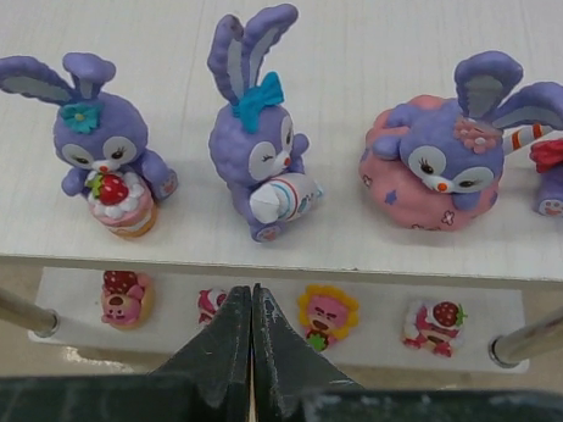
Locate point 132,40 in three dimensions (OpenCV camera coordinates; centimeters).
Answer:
(-8.3, -9.4, 26.5)

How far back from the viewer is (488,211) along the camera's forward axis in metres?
0.207

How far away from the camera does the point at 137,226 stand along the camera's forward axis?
20.4 cm

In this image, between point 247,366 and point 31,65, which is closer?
point 247,366

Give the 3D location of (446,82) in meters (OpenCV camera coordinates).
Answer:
(0.079, -0.062, 0.238)

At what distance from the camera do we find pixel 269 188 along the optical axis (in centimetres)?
17.6

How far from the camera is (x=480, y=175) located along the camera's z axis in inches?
6.51

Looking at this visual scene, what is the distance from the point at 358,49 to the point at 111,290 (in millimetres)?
333

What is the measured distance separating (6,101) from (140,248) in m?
0.122

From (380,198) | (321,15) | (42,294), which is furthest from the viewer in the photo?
(42,294)

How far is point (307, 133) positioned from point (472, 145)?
0.089 m

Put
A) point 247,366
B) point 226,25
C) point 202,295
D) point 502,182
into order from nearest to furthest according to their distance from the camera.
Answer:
point 247,366, point 226,25, point 502,182, point 202,295

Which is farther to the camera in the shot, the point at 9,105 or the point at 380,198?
the point at 9,105

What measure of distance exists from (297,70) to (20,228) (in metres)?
0.156

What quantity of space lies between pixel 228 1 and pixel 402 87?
0.362 ft

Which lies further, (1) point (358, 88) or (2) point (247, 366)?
(1) point (358, 88)

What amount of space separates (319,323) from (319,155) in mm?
242

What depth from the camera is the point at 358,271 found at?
0.658 ft

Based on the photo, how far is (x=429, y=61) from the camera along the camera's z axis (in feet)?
0.801

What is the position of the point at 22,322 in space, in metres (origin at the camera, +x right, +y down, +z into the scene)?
(-0.251, 0.108, 0.444)

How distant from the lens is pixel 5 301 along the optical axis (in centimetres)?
40.7

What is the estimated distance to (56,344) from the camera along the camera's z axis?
490 mm

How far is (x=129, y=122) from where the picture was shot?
0.183m
